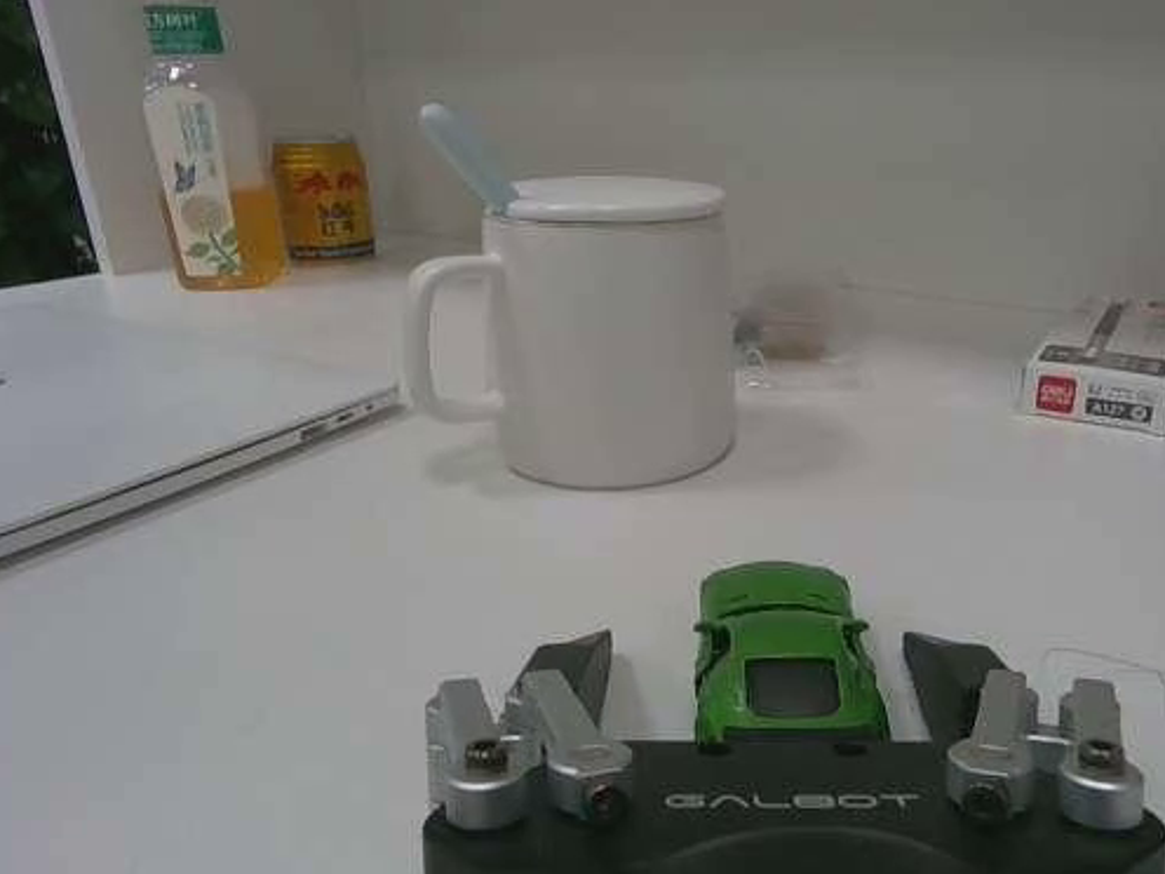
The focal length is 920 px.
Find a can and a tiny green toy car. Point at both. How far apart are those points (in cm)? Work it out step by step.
Can: at (325, 198), depth: about 65.8 cm
Tiny green toy car: at (788, 647), depth: about 19.0 cm
Gap in the image plane: about 36.9 cm
Depth gap = 65.8 - 19.0 = 46.8 cm
Distance = sqrt(gap in the image plane^2 + depth gap^2) = sqrt(36.9^2 + 46.8^2) = 59.6 cm
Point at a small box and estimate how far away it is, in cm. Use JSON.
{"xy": [1107, 362], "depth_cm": 37.3}
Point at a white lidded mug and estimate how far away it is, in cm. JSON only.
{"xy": [602, 325], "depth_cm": 29.7}
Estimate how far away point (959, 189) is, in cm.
54.6
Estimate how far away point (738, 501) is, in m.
0.309
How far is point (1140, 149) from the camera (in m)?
0.488
